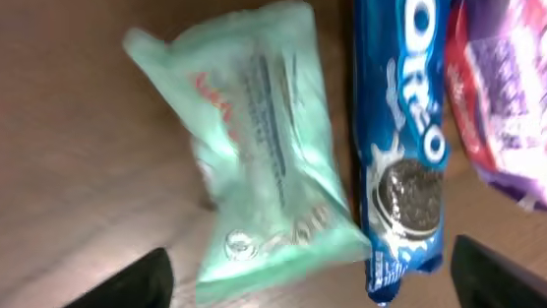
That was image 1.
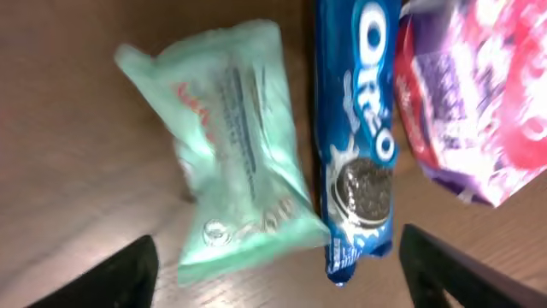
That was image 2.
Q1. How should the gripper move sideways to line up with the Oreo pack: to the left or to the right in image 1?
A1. right

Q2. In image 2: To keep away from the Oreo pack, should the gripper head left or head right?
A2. left

